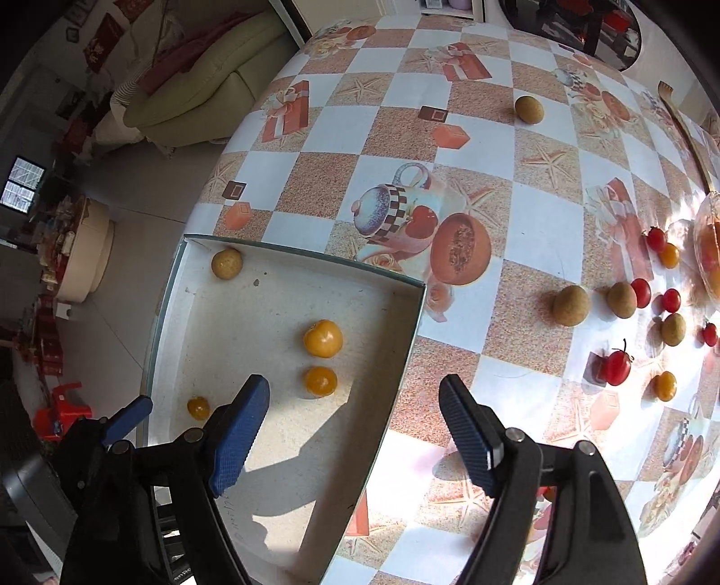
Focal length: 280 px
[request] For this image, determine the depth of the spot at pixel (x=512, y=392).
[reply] By my estimate, the spot at pixel (x=512, y=392) is 15 cm from the camera.
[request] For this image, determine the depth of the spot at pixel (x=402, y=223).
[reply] By my estimate, the spot at pixel (x=402, y=223) is 19 cm from the camera.
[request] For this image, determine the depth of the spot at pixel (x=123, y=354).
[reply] By my estimate, the spot at pixel (x=123, y=354) is 114 cm from the camera.
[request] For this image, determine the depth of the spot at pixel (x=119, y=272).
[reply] By my estimate, the spot at pixel (x=119, y=272) is 126 cm from the camera.
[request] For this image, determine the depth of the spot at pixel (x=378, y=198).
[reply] By my estimate, the spot at pixel (x=378, y=198) is 20 cm from the camera.
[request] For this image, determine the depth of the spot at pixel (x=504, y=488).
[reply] By my estimate, the spot at pixel (x=504, y=488) is 5 cm from the camera.
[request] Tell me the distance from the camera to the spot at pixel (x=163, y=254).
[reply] From the viewpoint of this photo, the spot at pixel (x=163, y=254) is 111 cm away.
